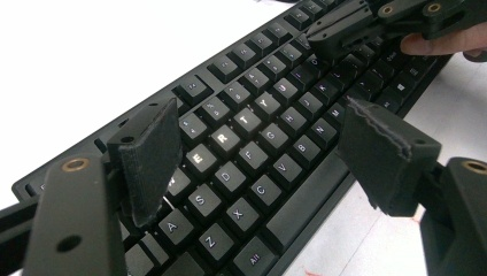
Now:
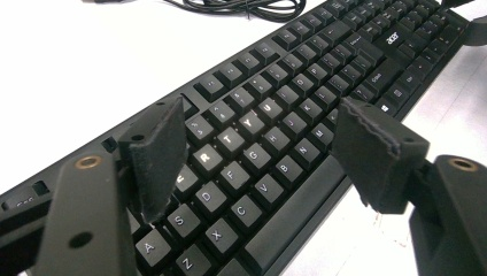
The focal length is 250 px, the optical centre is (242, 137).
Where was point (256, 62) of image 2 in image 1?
[269, 42]
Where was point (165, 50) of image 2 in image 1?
[175, 32]
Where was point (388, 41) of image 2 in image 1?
hidden
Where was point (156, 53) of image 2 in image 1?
[166, 36]
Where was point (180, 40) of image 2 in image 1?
[190, 22]
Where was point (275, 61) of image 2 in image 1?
[288, 41]
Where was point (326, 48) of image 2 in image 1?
hidden
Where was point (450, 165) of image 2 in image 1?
on the gripper
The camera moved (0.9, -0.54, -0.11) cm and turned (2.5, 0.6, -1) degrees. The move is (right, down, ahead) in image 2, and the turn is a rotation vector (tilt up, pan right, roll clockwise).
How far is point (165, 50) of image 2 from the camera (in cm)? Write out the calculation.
Match in image 1: (175, 32)
Lens distortion: small
Corrected for the turn = (175, 32) rotated by (-2.5, -0.6, 1) degrees = (175, 43)
Shift in x = 175 - 165 = 10 px
Pixels from centre = 175 - 242 = -67 px
Depth = (focal length * move right - pixels from centre * move ahead) / shift = (250 * 0.9 - (-67) * (-0.11)) / 10 = (225 - 7.37) / 10 = 217.63 / 10 = 21.8 cm
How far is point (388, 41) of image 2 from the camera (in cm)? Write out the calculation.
Match in image 1: hidden, so can't triangulate
Depth: about 23.6 cm
